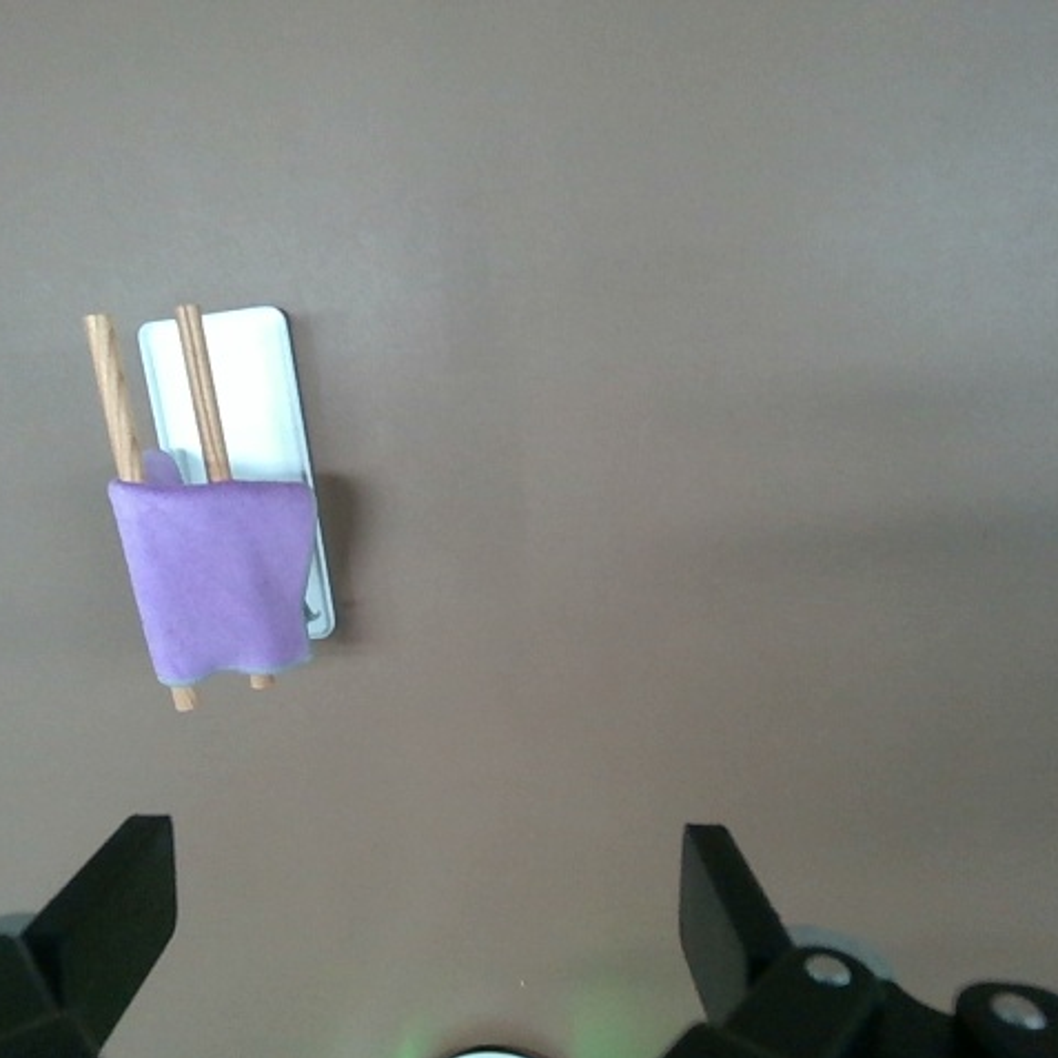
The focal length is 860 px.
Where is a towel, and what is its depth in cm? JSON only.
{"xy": [218, 553], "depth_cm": 51.2}
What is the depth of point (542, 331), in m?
0.577
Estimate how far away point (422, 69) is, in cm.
54.6
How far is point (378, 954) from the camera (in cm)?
70.4
